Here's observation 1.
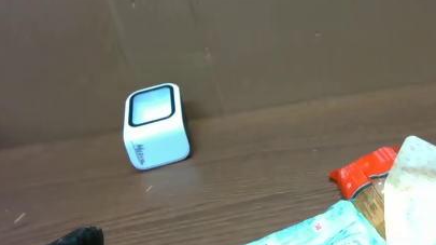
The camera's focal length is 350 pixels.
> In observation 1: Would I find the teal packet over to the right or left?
Right
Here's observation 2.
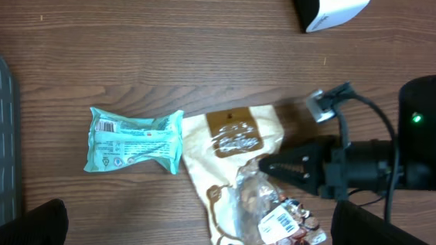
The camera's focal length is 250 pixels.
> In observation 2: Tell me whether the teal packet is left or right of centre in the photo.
Left
